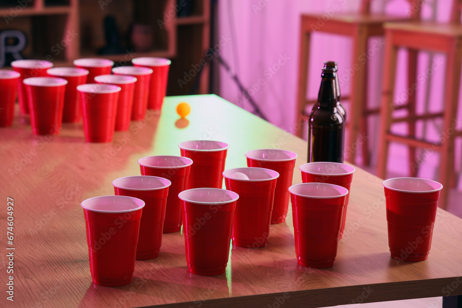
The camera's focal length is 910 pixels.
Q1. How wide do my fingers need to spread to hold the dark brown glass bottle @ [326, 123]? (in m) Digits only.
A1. 0.06

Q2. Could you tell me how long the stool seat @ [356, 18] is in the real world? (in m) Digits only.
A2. 0.41

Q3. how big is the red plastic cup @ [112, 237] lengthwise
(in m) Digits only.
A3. 0.12

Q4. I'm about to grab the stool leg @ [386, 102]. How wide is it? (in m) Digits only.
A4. 0.05

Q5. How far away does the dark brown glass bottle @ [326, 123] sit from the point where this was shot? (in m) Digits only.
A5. 1.57

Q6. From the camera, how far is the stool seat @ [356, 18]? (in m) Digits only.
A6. 3.45

